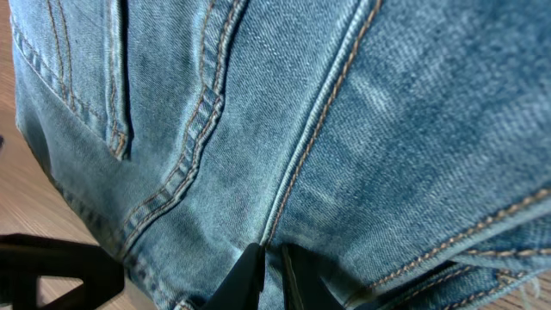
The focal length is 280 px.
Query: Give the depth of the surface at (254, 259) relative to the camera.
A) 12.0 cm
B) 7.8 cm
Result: B
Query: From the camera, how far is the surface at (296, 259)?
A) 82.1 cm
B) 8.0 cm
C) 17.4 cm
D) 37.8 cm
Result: B
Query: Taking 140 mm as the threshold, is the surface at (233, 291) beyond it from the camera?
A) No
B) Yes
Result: A
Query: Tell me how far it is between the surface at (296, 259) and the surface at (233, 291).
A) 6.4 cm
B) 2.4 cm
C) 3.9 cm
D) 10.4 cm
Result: B
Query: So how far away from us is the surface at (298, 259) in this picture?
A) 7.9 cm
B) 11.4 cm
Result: A
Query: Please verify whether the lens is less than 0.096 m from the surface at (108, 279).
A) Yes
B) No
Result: B
